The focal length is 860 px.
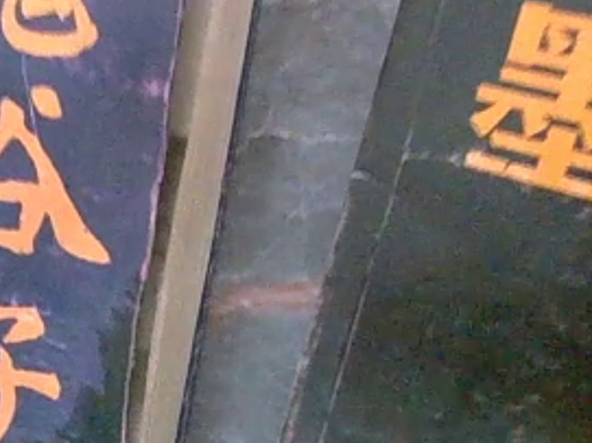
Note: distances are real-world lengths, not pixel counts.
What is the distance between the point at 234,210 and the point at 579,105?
65mm

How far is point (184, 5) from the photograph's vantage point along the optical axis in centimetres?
13.7

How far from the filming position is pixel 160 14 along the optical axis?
13.8 centimetres

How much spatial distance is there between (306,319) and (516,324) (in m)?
0.040

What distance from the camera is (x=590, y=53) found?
0.133m

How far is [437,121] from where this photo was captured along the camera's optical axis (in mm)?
140

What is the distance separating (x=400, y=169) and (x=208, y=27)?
4.1cm

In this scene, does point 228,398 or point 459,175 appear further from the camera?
point 228,398

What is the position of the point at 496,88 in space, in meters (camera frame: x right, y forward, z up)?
(0.030, 0.137, 0.021)

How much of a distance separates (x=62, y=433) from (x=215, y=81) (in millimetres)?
73

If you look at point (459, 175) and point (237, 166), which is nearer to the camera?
point (459, 175)

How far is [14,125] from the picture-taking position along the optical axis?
0.519 feet

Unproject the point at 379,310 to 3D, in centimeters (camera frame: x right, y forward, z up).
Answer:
(1.3, 14.4, -1.4)

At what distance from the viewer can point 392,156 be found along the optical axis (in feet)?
0.468

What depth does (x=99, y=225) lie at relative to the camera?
0.494 feet

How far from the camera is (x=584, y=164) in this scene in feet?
0.439

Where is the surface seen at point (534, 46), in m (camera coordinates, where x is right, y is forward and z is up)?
(0.035, 0.135, 0.027)

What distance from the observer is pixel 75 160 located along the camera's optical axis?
0.500 ft

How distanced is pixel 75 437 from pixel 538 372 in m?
0.083

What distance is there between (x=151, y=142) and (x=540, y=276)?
6.5cm
